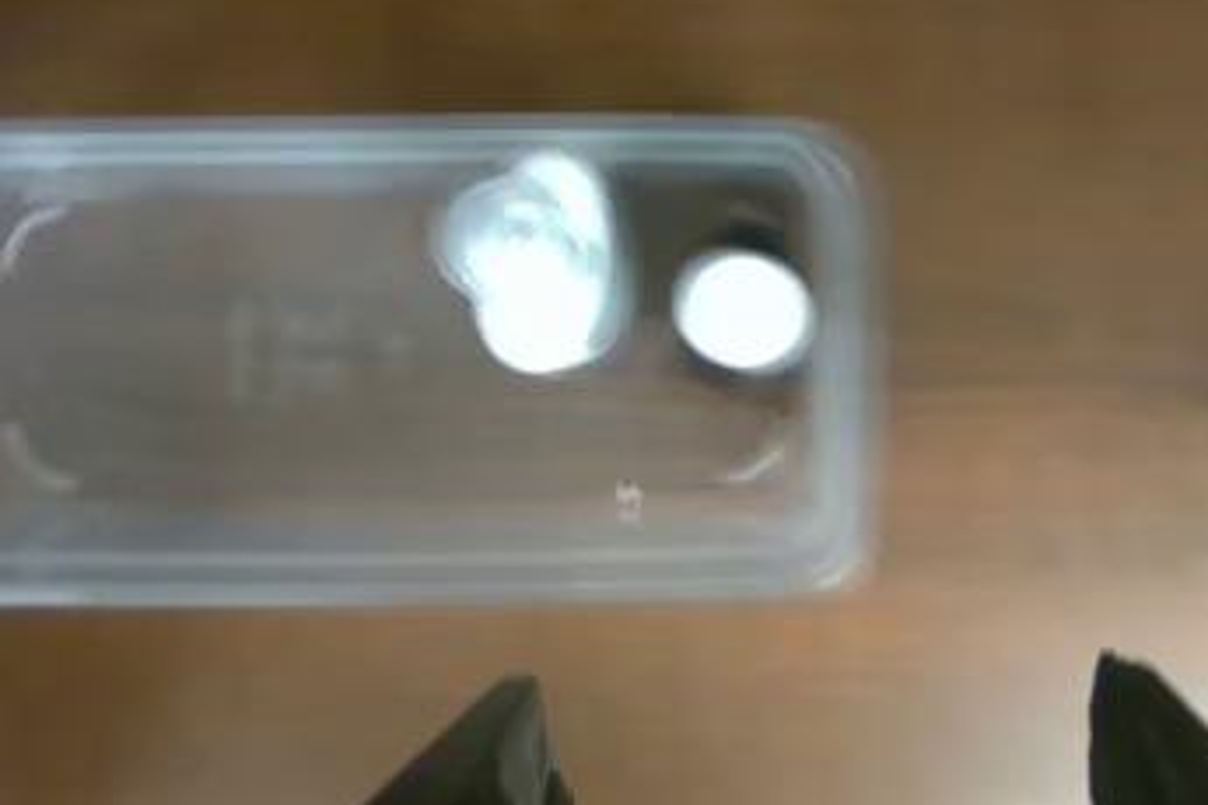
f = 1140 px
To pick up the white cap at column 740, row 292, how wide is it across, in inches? I'd put it at 1.5 inches.
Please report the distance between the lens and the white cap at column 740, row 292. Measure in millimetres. 298 millimetres or so.
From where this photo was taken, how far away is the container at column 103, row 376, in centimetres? Close to 41.1 centimetres.
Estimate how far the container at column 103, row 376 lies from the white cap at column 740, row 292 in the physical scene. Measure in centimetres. Roughly 26.2 centimetres.
